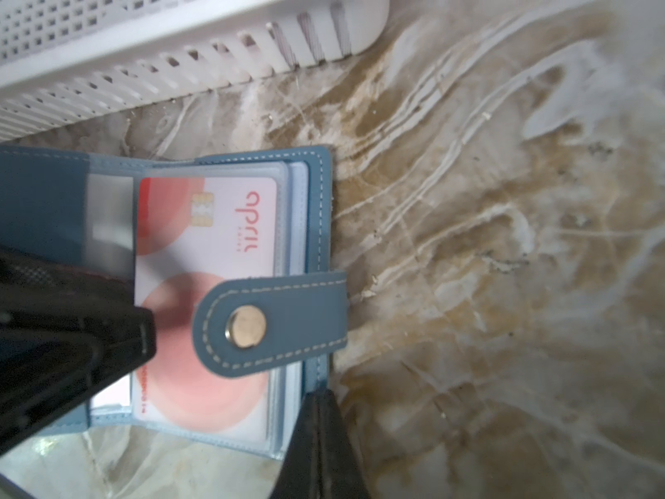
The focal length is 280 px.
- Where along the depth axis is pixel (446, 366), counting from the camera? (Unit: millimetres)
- Pixel (446, 366) sits about 90 mm away.
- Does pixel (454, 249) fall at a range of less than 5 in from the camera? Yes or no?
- yes
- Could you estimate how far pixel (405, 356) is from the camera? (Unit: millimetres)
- It's 93 mm away.
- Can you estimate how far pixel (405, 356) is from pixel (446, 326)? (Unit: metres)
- They're about 0.016 m apart.
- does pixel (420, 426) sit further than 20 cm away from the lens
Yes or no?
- no
